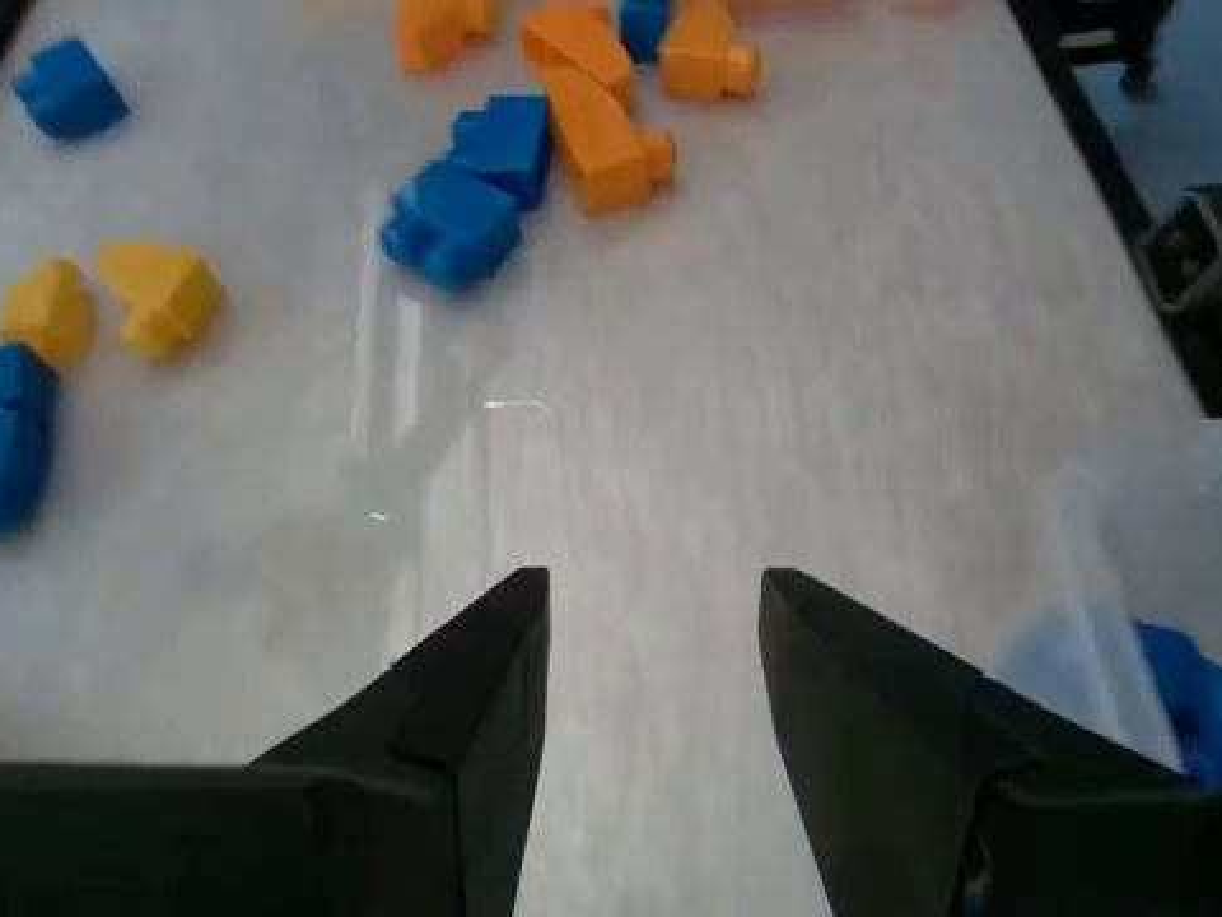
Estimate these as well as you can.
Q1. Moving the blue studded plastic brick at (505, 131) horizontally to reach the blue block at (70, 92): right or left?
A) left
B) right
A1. A

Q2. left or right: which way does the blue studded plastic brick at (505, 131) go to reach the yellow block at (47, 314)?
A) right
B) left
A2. B

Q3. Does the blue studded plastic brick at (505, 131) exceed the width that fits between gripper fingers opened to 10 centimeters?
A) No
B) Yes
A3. A

